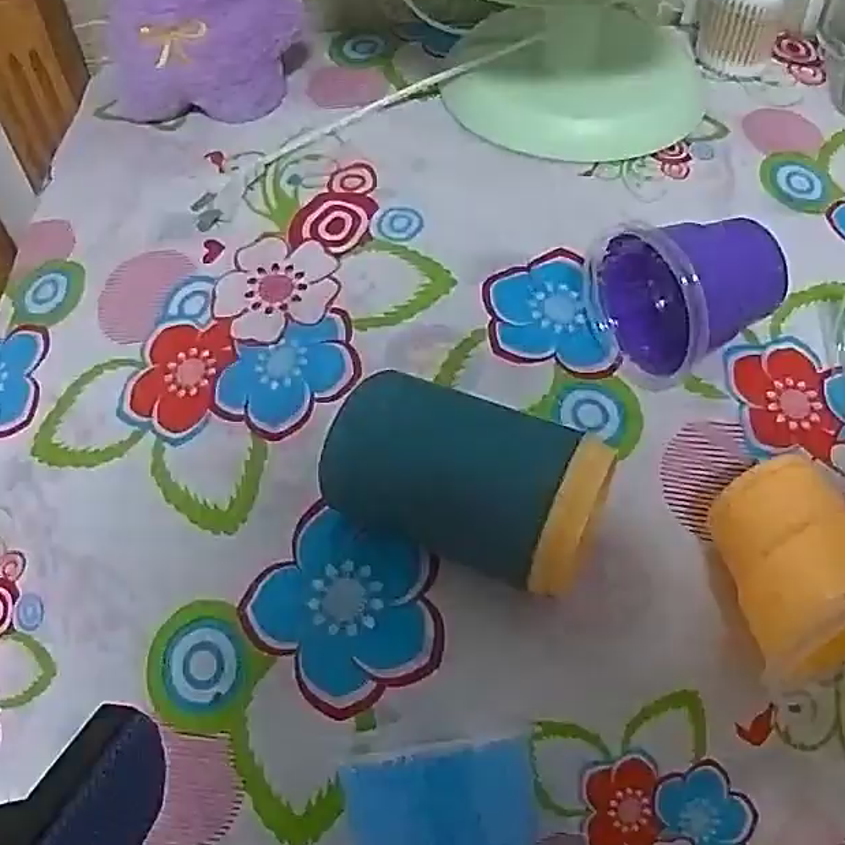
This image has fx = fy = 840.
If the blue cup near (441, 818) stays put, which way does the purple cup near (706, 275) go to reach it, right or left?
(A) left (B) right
(A)
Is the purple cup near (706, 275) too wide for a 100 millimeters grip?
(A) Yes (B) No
(B)
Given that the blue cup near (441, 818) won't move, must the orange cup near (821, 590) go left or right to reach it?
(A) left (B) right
(A)
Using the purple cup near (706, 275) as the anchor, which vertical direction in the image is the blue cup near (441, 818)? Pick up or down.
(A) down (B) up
(A)
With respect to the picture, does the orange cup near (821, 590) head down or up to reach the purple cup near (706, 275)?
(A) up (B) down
(A)
